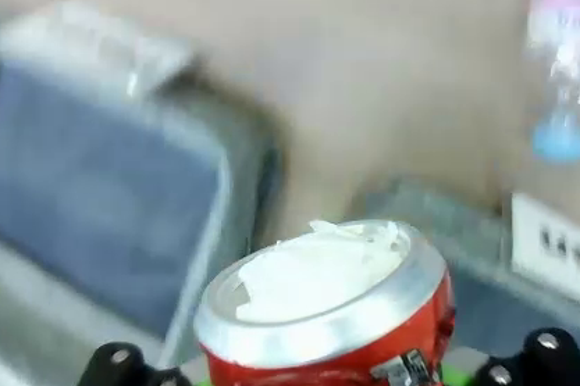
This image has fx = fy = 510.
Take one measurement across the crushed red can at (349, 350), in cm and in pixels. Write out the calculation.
Actual size ≈ 5.2 cm
Edges: (206, 352), (446, 349)
Apparent size = sqrt((446 - 206)^2 + (352 - 349)^2) = 240 px
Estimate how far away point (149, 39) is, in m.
0.324
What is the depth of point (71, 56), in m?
0.269
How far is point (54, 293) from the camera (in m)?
0.372
